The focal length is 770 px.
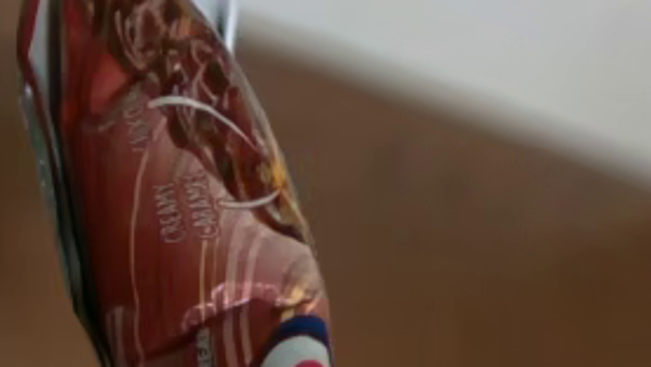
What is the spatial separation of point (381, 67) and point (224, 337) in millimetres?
572

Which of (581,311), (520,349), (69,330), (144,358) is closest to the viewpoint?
(144,358)

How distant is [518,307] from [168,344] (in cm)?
59.1

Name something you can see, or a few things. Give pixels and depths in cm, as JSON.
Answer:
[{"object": "red snack packet", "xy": [184, 248], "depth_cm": 8.1}]

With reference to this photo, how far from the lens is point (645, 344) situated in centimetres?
73.7

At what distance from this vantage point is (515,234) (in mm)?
670

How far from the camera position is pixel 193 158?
0.085 metres

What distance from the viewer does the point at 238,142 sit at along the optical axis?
0.087 meters

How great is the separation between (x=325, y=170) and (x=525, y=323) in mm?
219

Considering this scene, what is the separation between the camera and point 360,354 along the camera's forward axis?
51.0cm

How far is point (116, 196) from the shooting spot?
82 millimetres

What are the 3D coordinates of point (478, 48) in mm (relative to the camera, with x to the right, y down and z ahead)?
(123, -109, 661)

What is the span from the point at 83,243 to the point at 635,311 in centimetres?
74.6

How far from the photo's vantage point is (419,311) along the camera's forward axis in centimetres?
56.0

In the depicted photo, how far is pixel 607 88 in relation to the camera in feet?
2.460

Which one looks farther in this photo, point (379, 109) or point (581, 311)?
point (581, 311)

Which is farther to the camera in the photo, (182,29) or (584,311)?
(584,311)

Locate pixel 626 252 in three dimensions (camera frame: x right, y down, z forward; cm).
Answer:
(29.2, 7.0, 77.6)
